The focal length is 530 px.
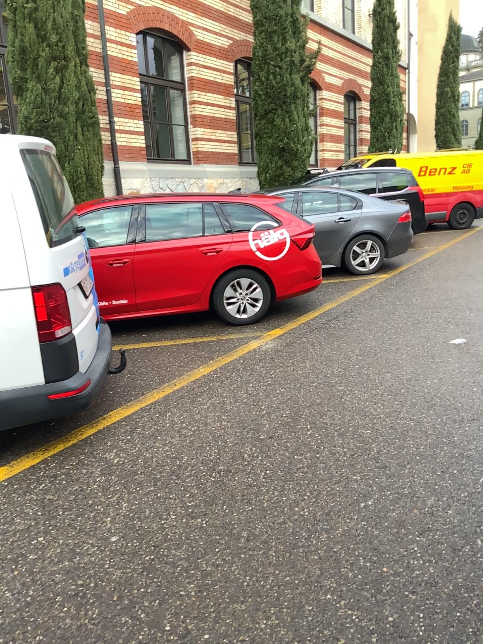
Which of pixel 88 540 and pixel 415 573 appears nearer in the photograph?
pixel 415 573

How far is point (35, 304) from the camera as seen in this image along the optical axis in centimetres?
292

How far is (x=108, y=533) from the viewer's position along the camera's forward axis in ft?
8.09

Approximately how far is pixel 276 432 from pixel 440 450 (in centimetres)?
96

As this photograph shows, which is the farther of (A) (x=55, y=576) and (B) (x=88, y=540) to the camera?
(B) (x=88, y=540)

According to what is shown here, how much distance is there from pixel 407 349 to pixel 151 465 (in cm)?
267

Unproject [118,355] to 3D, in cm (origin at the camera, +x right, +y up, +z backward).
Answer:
(-114, -37, -498)

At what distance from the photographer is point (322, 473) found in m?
2.85

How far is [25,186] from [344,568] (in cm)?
247

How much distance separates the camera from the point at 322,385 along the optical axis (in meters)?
4.08

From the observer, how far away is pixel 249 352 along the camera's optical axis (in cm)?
491

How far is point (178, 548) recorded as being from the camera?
91.7 inches

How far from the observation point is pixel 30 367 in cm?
298

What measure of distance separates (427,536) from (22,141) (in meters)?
2.85

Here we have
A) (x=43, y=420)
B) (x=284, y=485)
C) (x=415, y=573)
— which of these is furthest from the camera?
(x=43, y=420)

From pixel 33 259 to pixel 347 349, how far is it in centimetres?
294

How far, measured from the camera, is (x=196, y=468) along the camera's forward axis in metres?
2.98

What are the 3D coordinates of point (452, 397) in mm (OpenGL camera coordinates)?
(1466, -570, -3688)

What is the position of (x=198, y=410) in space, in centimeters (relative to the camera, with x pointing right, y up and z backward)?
(-29, -67, -374)

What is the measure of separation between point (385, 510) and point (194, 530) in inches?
35.3

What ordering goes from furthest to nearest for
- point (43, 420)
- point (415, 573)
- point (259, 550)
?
point (43, 420) > point (259, 550) > point (415, 573)

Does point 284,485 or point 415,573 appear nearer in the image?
point 415,573

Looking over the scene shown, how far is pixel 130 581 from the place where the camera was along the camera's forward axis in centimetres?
216
